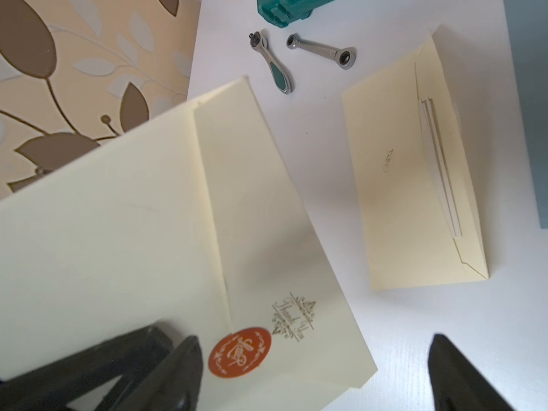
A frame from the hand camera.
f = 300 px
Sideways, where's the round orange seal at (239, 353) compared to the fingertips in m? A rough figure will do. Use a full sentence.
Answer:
The left-right offset of the round orange seal at (239, 353) with respect to the end effector is 0.04m left.
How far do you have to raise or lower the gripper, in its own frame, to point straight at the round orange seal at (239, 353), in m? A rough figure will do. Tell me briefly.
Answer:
Go 0.06m down.
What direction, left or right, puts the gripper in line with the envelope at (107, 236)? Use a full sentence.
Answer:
The side of the gripper that the envelope at (107, 236) is on is the left.
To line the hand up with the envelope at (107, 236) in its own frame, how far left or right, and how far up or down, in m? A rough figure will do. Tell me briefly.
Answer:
The gripper should go 0.08m left and 0.02m up.
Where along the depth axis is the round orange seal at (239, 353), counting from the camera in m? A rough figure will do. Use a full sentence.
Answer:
Along the camera's viewing axis, the round orange seal at (239, 353) is 0.16m out.
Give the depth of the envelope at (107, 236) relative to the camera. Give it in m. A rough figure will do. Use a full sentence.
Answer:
The picture puts the envelope at (107, 236) at a depth of 0.11m.
